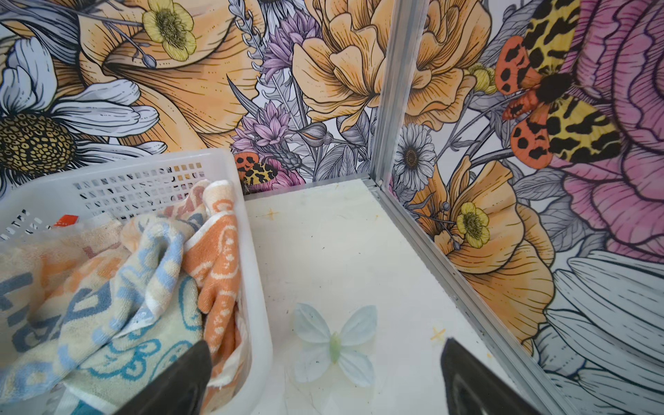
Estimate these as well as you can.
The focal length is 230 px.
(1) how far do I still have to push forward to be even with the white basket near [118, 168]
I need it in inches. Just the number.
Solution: 10.8
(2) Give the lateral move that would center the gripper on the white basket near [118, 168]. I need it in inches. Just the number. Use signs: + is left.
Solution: +11.7
